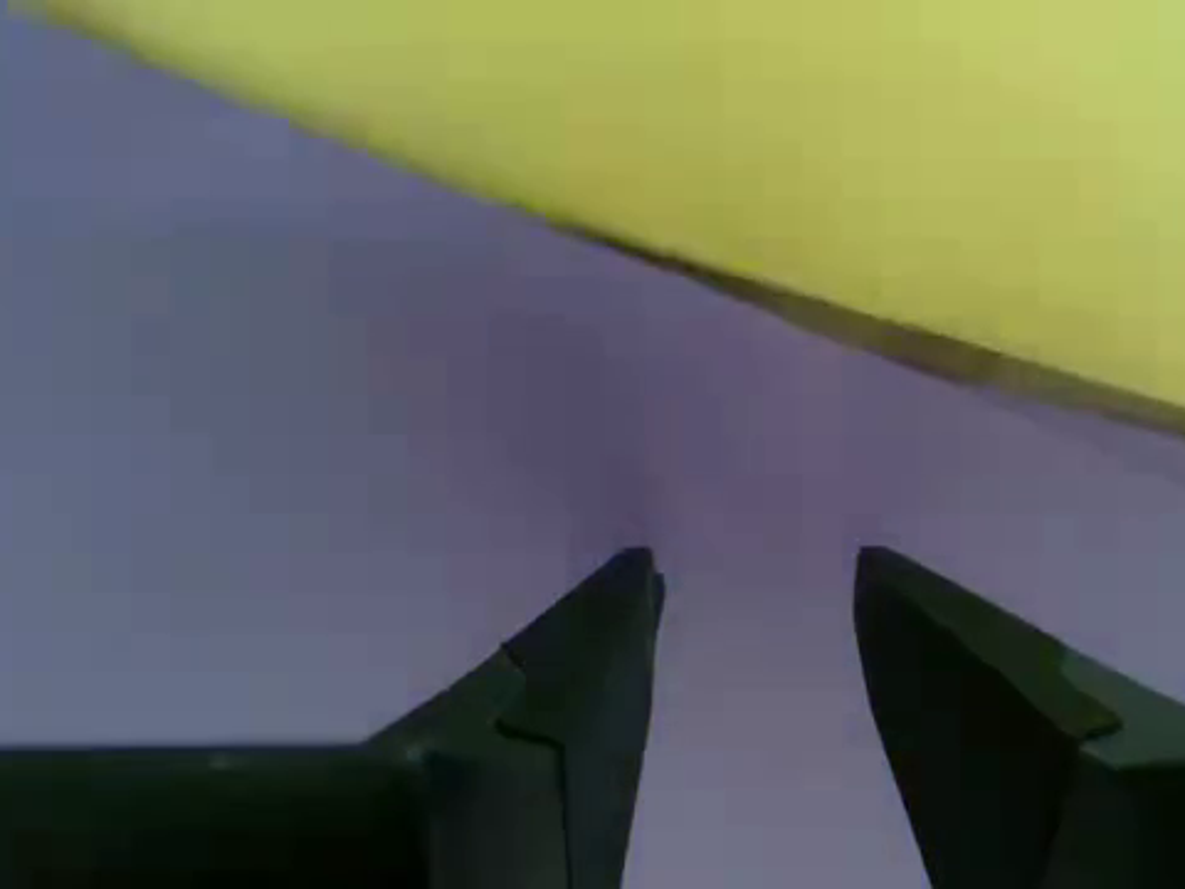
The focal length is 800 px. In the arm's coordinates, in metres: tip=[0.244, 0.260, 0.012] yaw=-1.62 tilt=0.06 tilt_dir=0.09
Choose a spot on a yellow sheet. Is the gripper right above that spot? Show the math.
Yellow sheet: at (1136, 188)
Going straight down, the gripper lands at: (754, 536)
Error right in the image ≈ 0.053 m
Error up in the image ≈ 0.054 m
Image right, in the arm's axes = (cos(yaw), sin(yaw)) = (cos(-1.62), sin(-1.62)) = (-0.049, -0.999)
Image up, in the arm's axes = (-sin(yaw), cos(yaw)) = (0.999, -0.049)
Move = error right × image right + error up × image up = 0.053 × (-0.049, -0.999) + 0.054 × (0.999, -0.049) = (0.051, -0.056) m
Target = tip + move = (0.244, 0.260) + (0.051, -0.056) = (0.295, 0.204) m
Distance to move = √(0.051² + (-0.056)²) = 0.076 m
Lined up (within 0.02 m)? 0.076 ≥ 0.02, so no
